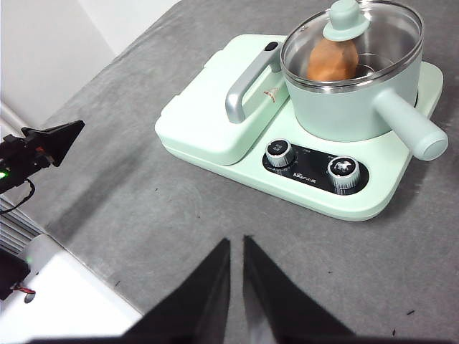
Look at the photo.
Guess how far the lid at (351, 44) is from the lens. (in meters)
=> 0.378 m
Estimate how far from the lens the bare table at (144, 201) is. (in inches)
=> 21.0 in
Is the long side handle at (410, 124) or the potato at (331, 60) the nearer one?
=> the long side handle
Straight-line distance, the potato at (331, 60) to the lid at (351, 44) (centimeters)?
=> 3.0 cm
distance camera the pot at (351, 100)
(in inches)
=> 13.7 in
